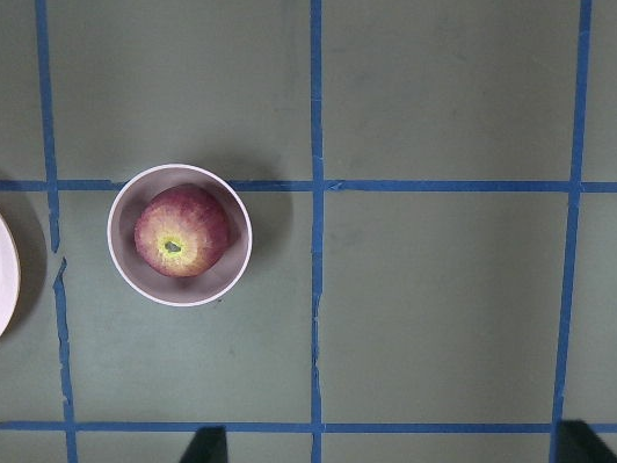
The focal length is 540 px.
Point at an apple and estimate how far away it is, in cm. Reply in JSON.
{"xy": [181, 229], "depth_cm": 44.3}
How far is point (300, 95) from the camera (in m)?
0.48
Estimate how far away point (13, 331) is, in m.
0.52
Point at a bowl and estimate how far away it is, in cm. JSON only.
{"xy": [174, 291], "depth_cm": 47.5}
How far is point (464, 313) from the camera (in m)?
0.52
